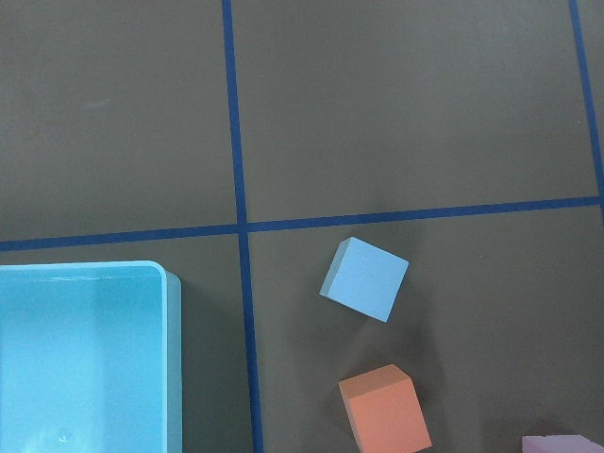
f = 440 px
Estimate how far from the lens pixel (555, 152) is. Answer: 486 mm.
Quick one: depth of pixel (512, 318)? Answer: 464 mm.
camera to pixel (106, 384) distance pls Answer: 429 mm.
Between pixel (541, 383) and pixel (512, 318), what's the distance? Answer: 73 mm.
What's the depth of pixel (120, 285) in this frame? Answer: 441 mm.
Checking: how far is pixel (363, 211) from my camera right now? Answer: 466 mm.
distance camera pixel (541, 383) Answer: 459 mm.
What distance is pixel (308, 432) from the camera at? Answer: 439 mm.
